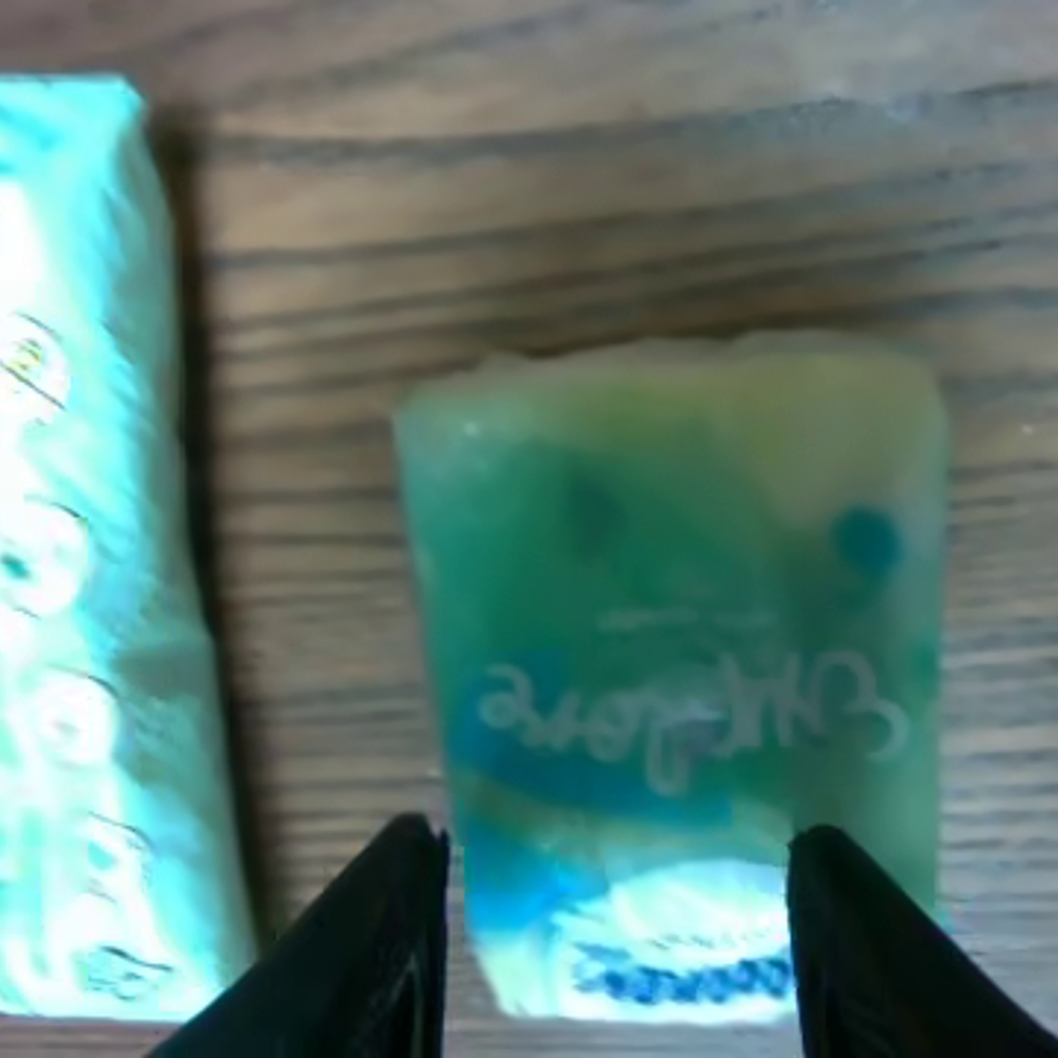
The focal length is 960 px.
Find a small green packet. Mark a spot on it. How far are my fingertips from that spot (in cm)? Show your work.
Where the fingertips would meet: pixel (641, 874), depth ~ 9.5 cm
Small green packet: pixel (668, 648), depth ~ 9.1 cm
Forward = object depth - fingertip depth = 9.1 - 9.5 = -0.4 cm
Right of the fingertips ~ 0.3 cm
Down from the fingertips ~ -2.3 cm
Total distance = sqrt(forward**2 + right**2 + down**2) = sqrt((-0.4)**2 + 0.3**2 + (-2.3)**2) = 2.4 cm
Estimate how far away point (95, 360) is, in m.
0.10
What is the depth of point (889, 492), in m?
0.09
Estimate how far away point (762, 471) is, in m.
0.09
